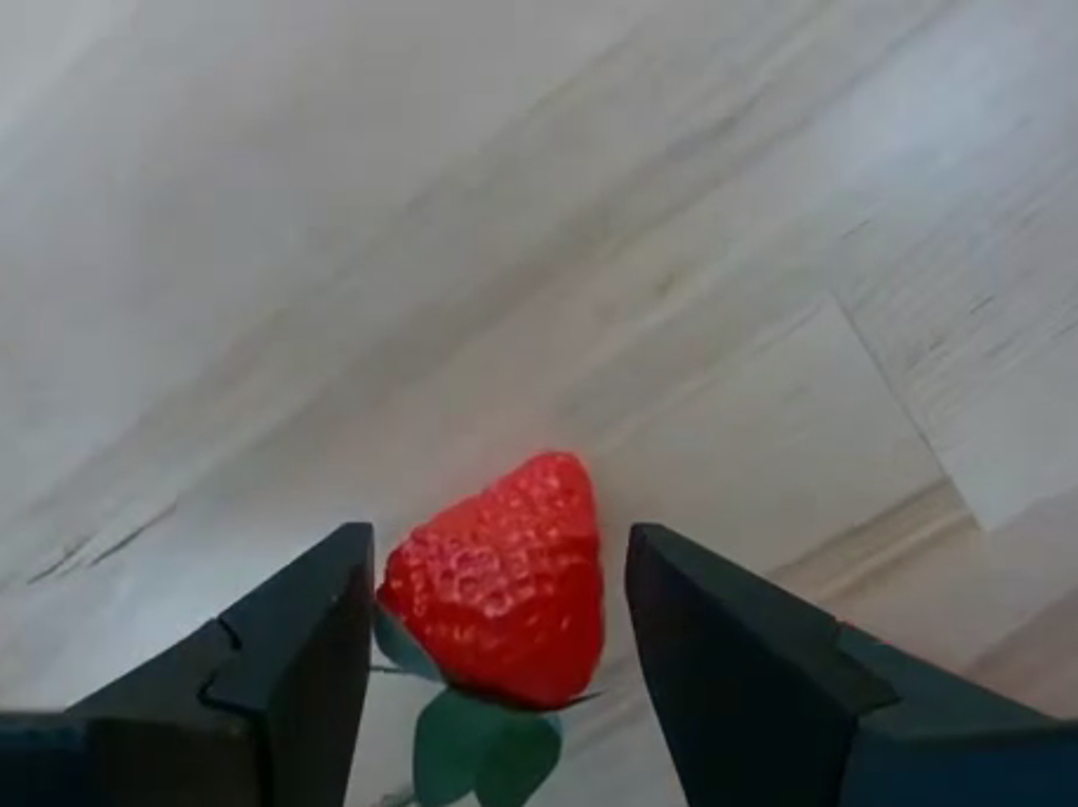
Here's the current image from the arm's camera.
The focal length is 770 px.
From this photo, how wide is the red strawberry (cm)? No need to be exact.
Around 3 centimeters.
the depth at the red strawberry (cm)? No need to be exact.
Around 10 centimeters.
